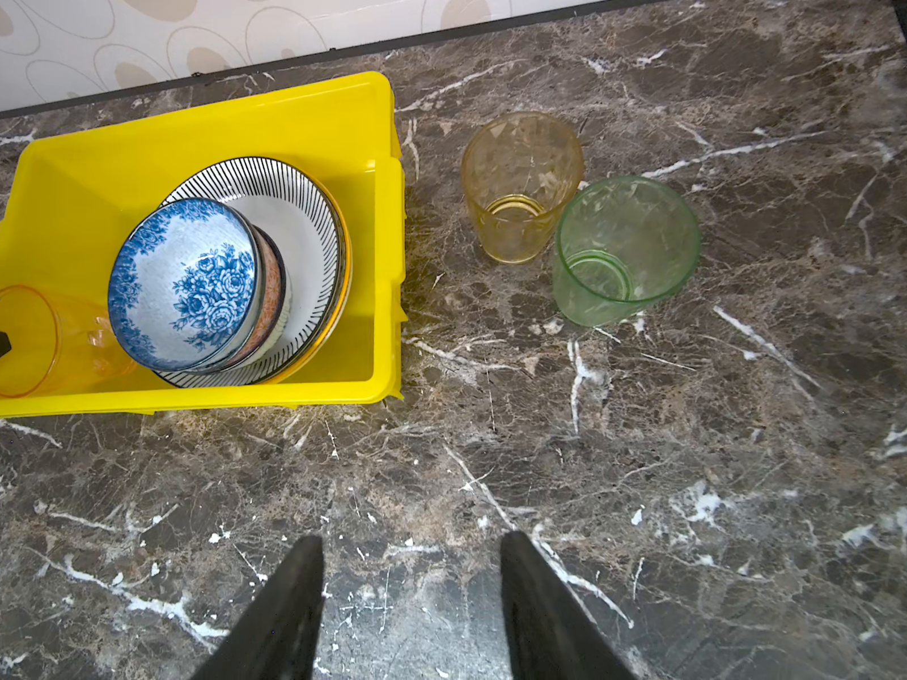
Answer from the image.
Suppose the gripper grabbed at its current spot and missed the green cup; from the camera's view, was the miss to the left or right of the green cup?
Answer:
Left.
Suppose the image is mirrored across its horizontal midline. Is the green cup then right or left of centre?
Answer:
Right.
